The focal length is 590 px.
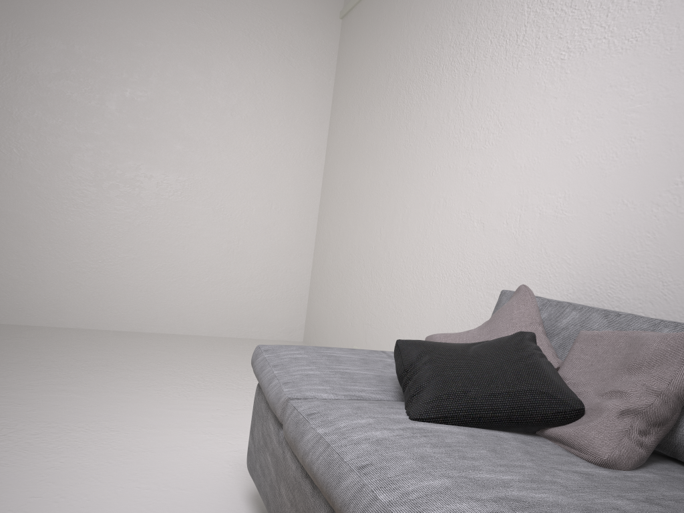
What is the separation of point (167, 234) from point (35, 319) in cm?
116

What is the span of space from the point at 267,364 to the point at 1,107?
3825 mm

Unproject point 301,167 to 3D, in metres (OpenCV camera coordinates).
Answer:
(-0.57, -0.79, 5.24)

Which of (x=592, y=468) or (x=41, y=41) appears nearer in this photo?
(x=592, y=468)

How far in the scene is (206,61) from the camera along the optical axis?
489cm

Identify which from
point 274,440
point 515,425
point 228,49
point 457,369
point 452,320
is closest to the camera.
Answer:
point 515,425

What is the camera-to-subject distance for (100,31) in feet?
15.1

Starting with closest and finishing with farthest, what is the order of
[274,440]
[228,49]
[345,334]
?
[274,440] → [345,334] → [228,49]

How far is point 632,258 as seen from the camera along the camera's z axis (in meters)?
1.99

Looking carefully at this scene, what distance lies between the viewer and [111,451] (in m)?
2.18

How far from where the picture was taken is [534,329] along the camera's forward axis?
172cm

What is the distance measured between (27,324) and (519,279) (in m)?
3.79

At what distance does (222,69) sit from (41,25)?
1.34m

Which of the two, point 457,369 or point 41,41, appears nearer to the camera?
point 457,369

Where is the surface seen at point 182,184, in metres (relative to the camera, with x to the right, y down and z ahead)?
(-1.51, -0.60, 4.87)

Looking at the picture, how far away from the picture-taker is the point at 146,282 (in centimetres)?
480

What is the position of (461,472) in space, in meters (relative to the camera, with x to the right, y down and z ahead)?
(0.17, 0.38, 1.05)

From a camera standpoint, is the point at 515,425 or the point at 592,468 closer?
the point at 592,468

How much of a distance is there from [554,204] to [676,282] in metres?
0.66

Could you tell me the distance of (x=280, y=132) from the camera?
16.9 ft

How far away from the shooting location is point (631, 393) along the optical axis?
1.29 metres

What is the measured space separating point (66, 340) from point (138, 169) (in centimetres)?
145

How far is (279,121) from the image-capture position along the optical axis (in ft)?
16.9
